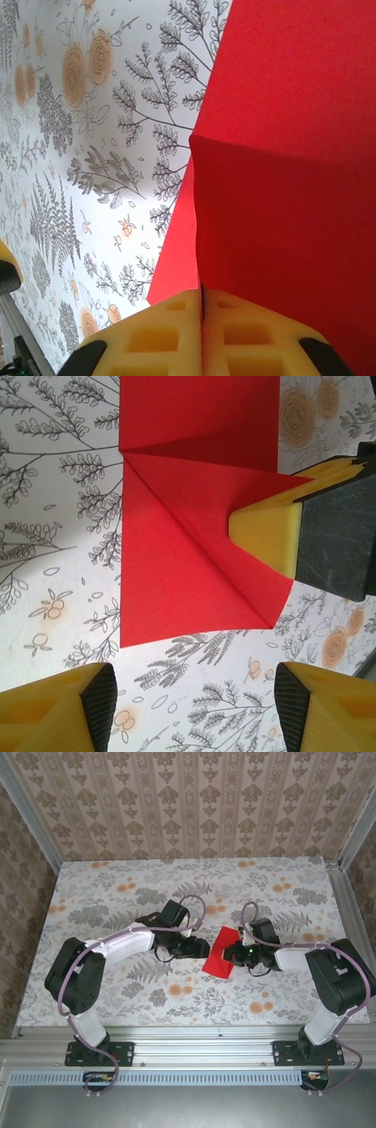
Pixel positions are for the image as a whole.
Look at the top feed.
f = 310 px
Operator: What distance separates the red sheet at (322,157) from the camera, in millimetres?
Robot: 80
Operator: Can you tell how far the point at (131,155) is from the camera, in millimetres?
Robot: 161
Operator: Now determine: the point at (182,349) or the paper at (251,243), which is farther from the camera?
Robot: paper at (251,243)
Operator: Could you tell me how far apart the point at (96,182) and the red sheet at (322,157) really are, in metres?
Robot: 0.152
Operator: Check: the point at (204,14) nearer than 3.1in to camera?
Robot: no
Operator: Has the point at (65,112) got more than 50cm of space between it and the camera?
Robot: no
